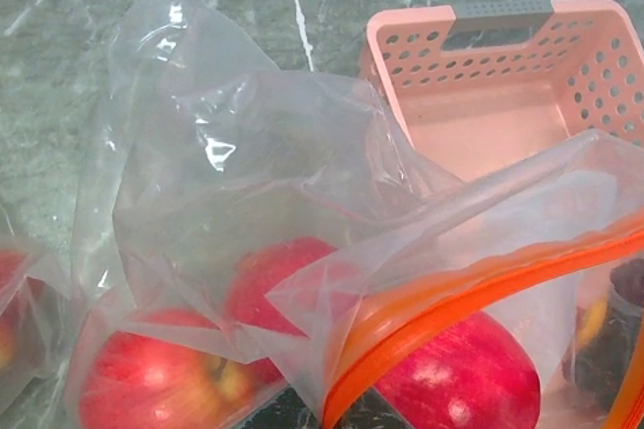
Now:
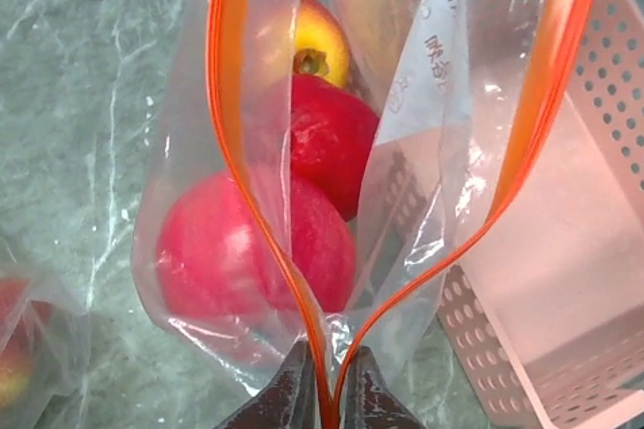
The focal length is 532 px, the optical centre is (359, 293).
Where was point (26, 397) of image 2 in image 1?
[5, 375]
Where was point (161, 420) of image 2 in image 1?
hidden
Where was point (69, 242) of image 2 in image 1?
[68, 220]
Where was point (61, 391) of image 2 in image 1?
[41, 373]
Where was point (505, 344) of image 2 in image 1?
hidden
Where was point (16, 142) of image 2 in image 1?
[29, 110]
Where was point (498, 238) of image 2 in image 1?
hidden
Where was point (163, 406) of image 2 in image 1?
hidden
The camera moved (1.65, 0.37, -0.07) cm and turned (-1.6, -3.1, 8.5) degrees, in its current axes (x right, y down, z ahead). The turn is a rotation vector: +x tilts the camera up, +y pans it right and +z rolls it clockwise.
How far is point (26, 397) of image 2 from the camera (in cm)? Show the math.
Match in image 1: (5, 375)
Lens distortion: small
Without the rotation = (5, 375) rotated by (1.6, 3.1, -8.5) degrees = (61, 405)
Disparity in x = 61 - 26 = 35 px
Pixels from centre = 61 - 359 = -298 px
Depth = (focal length * move right - pixels from centre * move ahead) / disparity = (532 * 1.65 - (-298) * (-0.07)) / 35 = (877.8 - 20.86) / 35 = 856.94 / 35 = 24.5 cm
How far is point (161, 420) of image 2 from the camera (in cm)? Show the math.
Match in image 1: hidden, so can't triangulate
Depth by eye ~ 30.8 cm
